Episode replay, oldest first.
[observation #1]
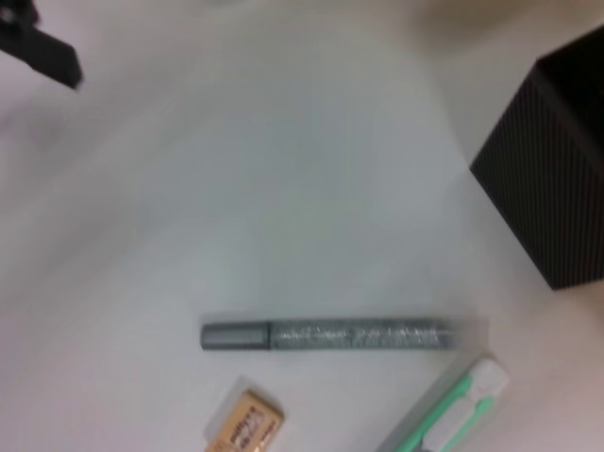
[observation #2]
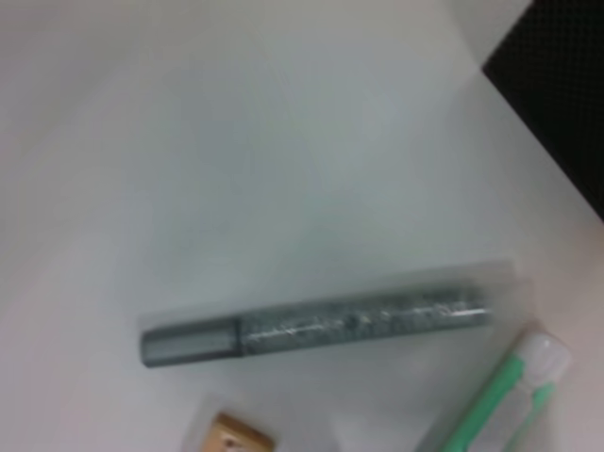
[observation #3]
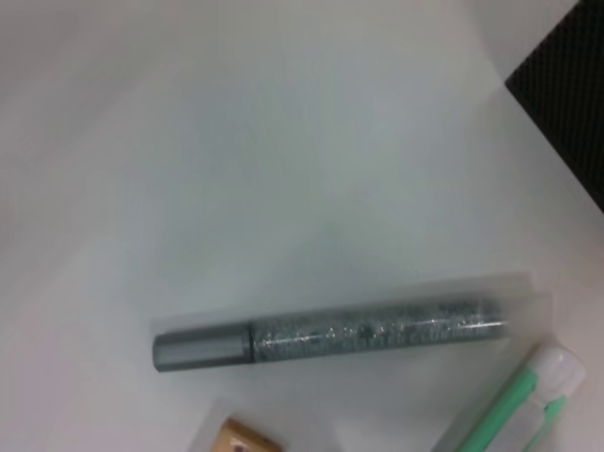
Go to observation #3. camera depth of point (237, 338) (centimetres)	19
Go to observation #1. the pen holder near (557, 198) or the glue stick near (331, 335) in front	pen holder
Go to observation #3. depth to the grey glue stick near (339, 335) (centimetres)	19
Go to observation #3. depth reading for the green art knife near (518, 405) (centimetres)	18
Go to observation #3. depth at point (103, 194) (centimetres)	20
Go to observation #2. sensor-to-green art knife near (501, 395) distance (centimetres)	18
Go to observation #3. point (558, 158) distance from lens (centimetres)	20
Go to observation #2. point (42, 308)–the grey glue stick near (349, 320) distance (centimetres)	11
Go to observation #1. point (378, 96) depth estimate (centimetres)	29
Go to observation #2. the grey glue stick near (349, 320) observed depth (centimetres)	19
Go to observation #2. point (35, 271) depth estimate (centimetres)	20
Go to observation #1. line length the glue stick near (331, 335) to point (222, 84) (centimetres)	14
